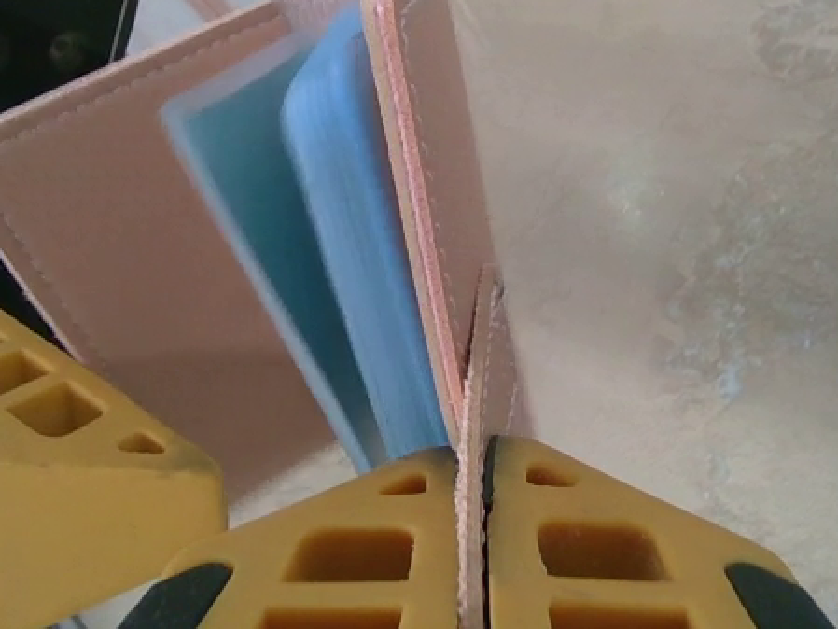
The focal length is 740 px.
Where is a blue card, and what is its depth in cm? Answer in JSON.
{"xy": [331, 107], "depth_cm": 8.1}
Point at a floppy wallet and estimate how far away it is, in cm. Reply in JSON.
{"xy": [73, 181], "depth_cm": 11.7}
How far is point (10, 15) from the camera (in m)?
0.146
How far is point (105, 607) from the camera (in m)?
0.461
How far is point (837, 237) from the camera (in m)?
0.388
